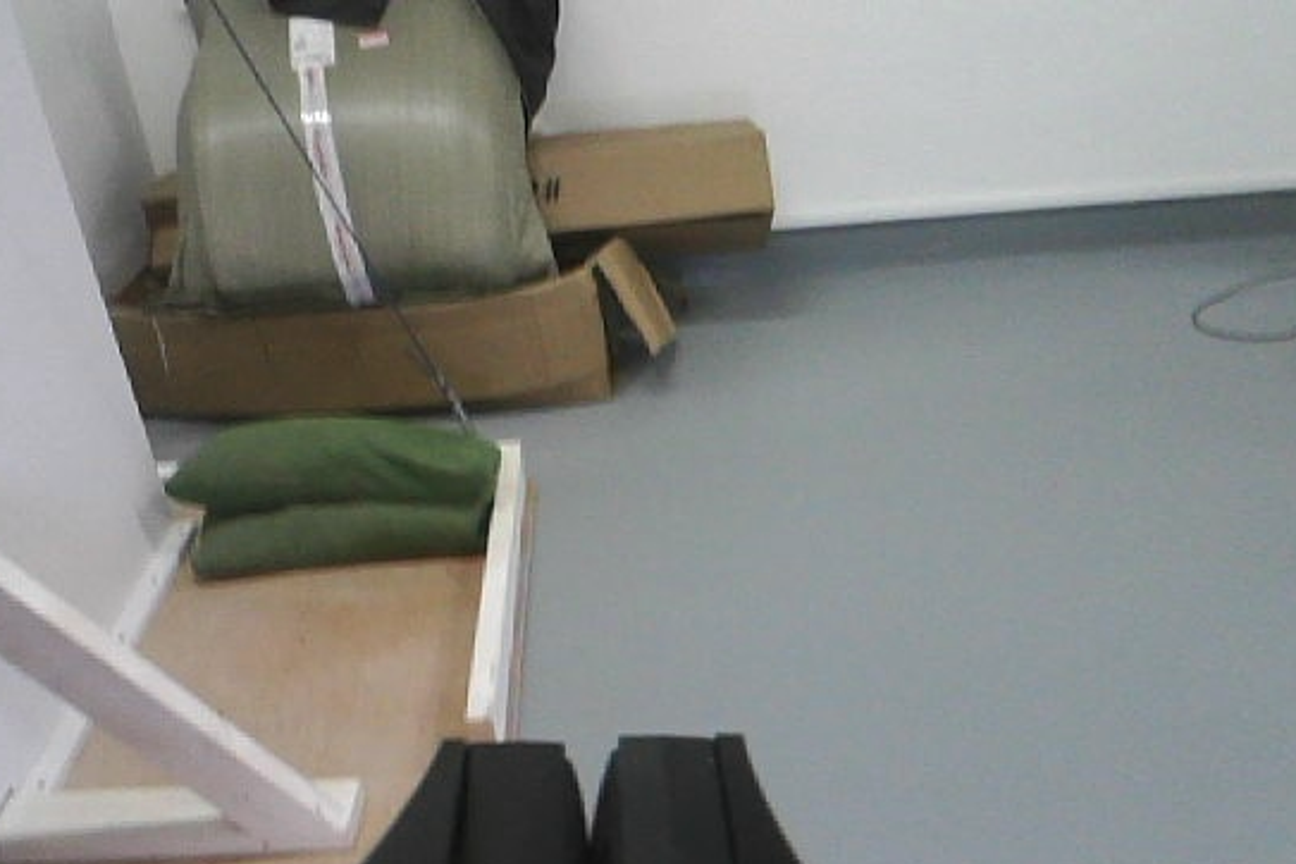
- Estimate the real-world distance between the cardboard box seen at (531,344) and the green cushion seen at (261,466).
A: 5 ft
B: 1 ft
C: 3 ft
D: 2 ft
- D
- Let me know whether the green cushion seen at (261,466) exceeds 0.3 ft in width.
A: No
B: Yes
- B
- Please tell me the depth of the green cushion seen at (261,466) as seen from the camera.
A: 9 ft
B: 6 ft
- B
